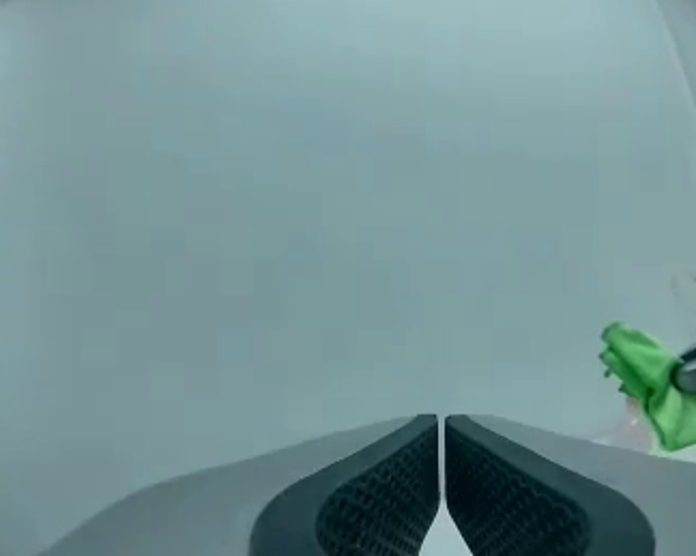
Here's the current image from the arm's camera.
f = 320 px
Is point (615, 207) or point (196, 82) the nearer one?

Point (615, 207).

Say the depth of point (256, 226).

56.4 cm.

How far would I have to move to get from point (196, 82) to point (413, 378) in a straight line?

69.8 cm.

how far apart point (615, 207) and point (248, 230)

70.6 cm.

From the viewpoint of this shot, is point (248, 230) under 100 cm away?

Yes.

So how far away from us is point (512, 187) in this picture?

52.3 cm.

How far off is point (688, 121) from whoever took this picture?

47.3 cm.

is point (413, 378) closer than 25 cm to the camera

No.

